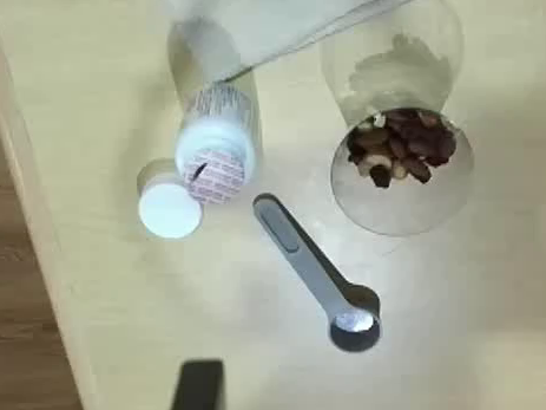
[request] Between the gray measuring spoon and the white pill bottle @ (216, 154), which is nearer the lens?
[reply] white pill bottle
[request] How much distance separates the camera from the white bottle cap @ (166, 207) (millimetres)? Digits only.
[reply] 596
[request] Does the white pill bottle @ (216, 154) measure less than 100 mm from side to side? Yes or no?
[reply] Yes.
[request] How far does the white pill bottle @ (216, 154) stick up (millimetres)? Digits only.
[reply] 87
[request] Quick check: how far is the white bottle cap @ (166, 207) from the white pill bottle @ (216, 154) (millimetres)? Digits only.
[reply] 108
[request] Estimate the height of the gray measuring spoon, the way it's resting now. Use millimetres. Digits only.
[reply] 18
